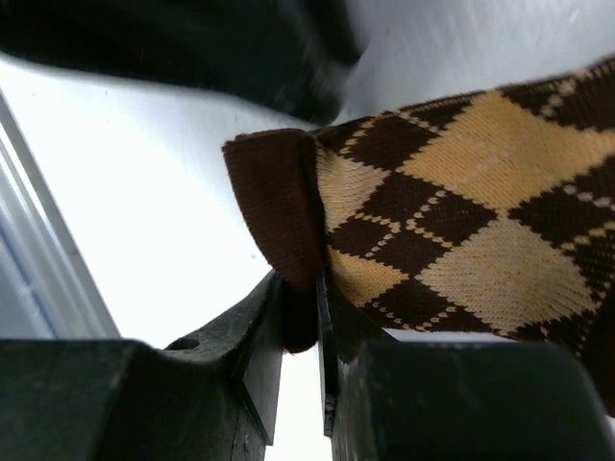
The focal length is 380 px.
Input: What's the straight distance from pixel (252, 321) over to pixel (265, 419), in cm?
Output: Straight line: 2.4 centimeters.
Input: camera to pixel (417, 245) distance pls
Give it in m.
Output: Maybe 0.118 meters.
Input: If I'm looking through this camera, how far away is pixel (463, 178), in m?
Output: Roughly 0.106 meters.
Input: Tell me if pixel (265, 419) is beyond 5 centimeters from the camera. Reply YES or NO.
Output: YES
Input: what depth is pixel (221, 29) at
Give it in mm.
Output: About 78 millimeters.
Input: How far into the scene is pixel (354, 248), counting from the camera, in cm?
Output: 12.5 centimeters.
